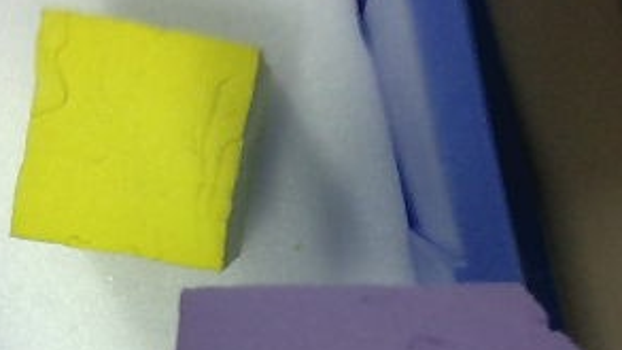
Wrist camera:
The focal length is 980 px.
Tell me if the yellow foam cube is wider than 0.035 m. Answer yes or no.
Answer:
yes
